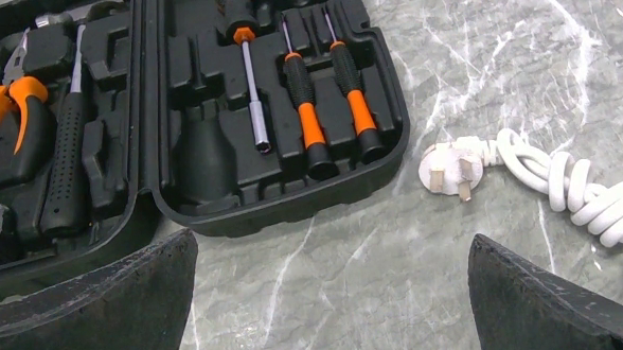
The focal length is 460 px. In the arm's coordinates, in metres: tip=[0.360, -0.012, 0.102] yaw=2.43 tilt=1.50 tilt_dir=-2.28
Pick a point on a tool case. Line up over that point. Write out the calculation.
Tool case: pixel (175, 163)
Where the gripper would land: (363, 329)
Offset right in the image: about -0.103 m
Offset up in the image: about 0.088 m
Image right, in the arm's axes = (cos(yaw), sin(yaw)) = (cos(2.43), sin(2.43)) = (-0.757, 0.653)
Image up, in the arm's axes = (-sin(yaw), cos(yaw)) = (-0.653, -0.757)
Move = offset right * image right + offset up * image up = -0.103 * (-0.757, 0.653) + 0.088 * (-0.653, -0.757) = (0.021, -0.134) m
Goal = tip + move = (0.360, -0.012) + (0.021, -0.134) = (0.381, -0.146) m
Length of the move = sqrt(0.021^2 + (-0.134)^2) = 0.136 m
Lined up already (within 0.02 m)? 0.136 >= 0.02, so no
